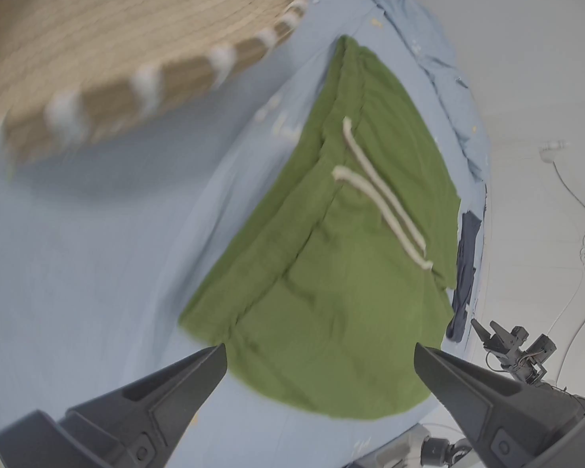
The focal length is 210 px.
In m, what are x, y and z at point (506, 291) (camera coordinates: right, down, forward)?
(0.941, 0.241, 0.592)

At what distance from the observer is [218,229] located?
14.0cm

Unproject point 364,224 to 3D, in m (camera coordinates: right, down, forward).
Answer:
(0.074, -0.010, 0.202)

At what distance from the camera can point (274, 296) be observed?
13.3 cm

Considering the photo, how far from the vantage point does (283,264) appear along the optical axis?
0.135m

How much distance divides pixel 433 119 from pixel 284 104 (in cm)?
44.9

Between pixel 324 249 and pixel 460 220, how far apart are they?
1.906 ft

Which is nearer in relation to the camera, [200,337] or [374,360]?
[200,337]

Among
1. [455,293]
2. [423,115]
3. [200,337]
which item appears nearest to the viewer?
[200,337]

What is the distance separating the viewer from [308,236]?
145 millimetres

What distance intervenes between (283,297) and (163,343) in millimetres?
87

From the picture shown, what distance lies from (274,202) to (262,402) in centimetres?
17.1

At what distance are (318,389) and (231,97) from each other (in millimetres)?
255

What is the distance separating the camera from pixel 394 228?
0.224m

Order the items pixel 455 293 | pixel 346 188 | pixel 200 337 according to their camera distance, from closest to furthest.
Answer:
pixel 200 337
pixel 346 188
pixel 455 293

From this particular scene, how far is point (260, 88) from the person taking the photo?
155mm

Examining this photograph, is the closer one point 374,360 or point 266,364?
point 266,364

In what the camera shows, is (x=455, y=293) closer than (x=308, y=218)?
No

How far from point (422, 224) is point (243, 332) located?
250 millimetres

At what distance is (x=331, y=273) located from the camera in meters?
0.152

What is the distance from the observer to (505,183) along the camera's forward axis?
2.516 feet

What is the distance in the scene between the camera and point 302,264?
5.50 inches

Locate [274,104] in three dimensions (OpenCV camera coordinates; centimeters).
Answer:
(-1.7, -11.1, 16.2)
